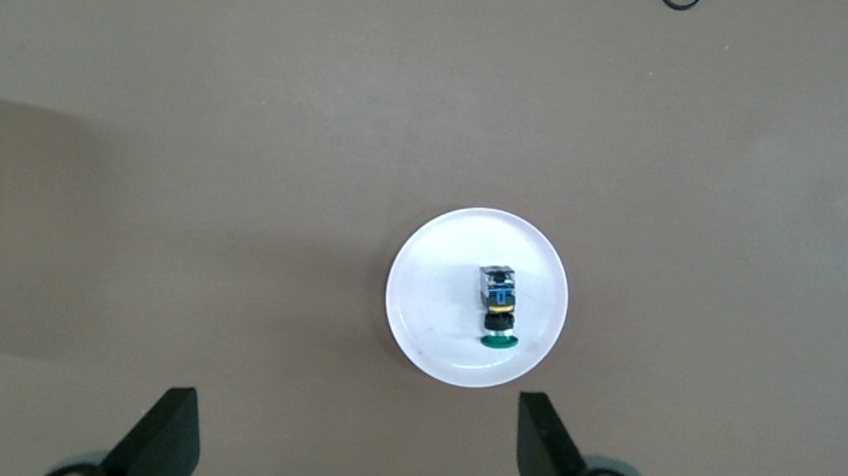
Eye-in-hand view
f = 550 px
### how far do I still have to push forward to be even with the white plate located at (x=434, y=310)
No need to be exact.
39 centimeters

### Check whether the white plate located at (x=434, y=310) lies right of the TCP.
yes

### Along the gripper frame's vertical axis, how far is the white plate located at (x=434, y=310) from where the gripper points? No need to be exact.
down: 9 centimeters

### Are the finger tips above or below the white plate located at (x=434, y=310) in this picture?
below

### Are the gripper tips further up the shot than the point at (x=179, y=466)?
yes

